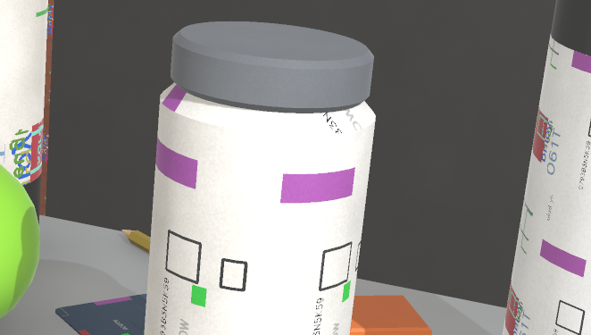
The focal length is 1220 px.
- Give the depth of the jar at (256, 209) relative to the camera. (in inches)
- It's 13 in away.
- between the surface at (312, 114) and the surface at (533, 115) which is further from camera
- The surface at (533, 115) is deeper.
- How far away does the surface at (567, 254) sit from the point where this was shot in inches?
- The camera is 14 in from the surface at (567, 254).
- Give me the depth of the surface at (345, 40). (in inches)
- Estimated at 15 in.
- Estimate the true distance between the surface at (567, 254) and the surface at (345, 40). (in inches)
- Somewhere around 4 in.
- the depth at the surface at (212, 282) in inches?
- Roughly 14 in.
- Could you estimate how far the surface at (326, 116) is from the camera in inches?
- Roughly 14 in from the viewpoint.
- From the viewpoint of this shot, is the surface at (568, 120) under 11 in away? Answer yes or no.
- No.
